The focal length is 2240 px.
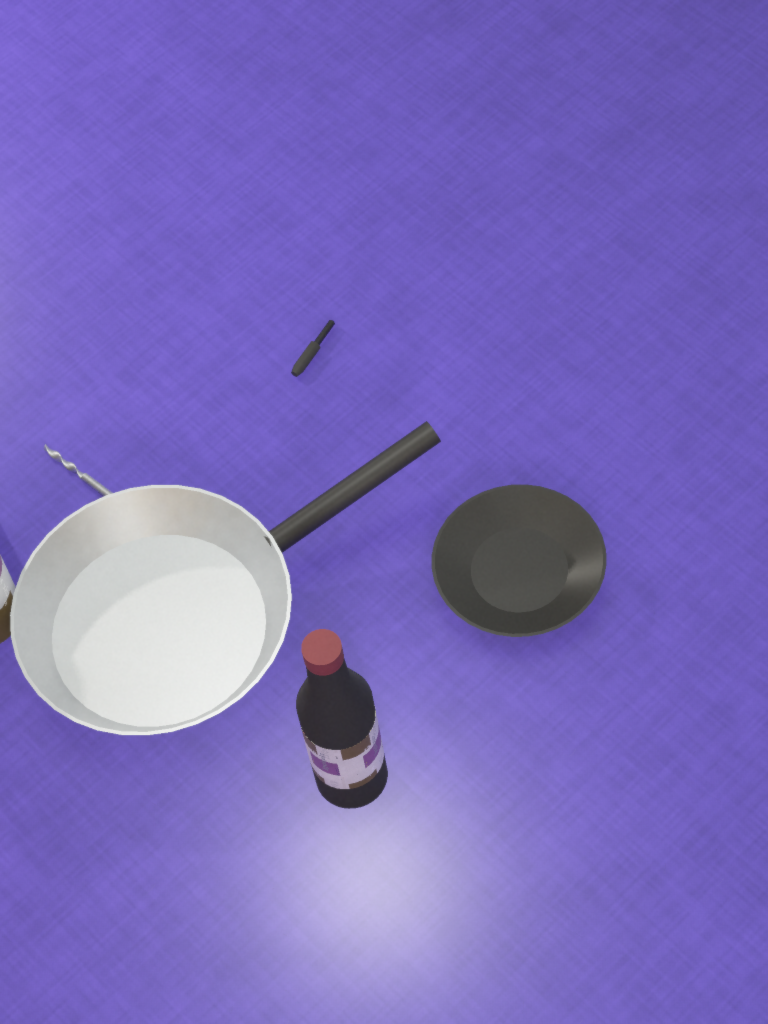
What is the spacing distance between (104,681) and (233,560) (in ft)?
0.510

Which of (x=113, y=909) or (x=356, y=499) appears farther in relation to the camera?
(x=356, y=499)

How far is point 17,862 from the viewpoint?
6.019 ft

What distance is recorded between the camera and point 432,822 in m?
1.822

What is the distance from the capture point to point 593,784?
5.994ft

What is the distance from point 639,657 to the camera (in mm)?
1882

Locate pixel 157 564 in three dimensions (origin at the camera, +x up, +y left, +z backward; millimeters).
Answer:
(-46, 198, -1963)

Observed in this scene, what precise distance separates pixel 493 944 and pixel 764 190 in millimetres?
784

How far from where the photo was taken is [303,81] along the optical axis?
223.8cm

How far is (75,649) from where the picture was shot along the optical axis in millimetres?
1926

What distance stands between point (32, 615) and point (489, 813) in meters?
0.429

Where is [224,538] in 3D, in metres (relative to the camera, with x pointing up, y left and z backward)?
(-0.023, 0.139, -1.959)

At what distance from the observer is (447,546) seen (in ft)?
6.340

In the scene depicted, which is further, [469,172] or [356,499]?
[469,172]

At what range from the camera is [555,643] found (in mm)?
1895

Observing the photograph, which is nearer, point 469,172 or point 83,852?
point 83,852

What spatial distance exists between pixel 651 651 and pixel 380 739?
25.6 centimetres

